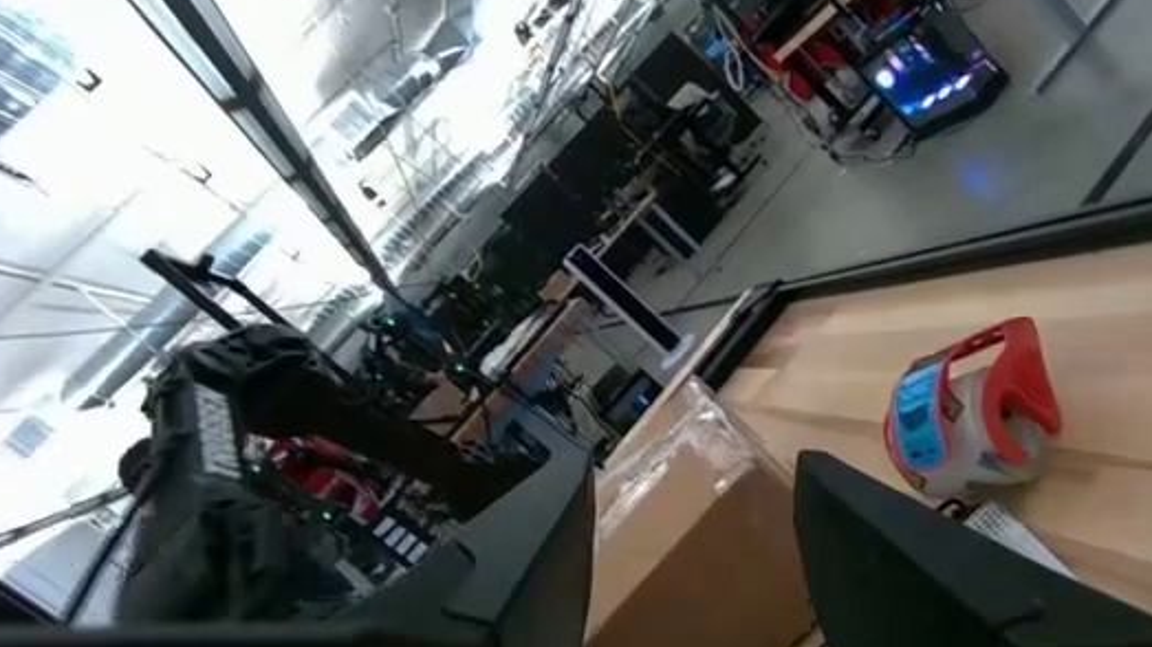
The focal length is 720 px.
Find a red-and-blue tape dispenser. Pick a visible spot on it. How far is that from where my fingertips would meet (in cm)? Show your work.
Where the fingertips would meet: at (698, 484), depth ≈ 10.9 cm
Red-and-blue tape dispenser: at (970, 412), depth ≈ 33.8 cm
Ahead = object depth - fingertip depth = 33.8 - 10.9 = 22.9 cm
Right of the fingertips ≈ 15.1 cm
Down from the fingertips ≈ 0.5 cm
Straight-line distance = sqrt(ahead^2 + right^2 + down^2) = sqrt(22.9^2 + 15.1^2 + 0.5^2) = 27.4 cm
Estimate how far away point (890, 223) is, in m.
3.415
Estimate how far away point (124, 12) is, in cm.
253.5
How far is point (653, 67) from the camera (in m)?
4.603
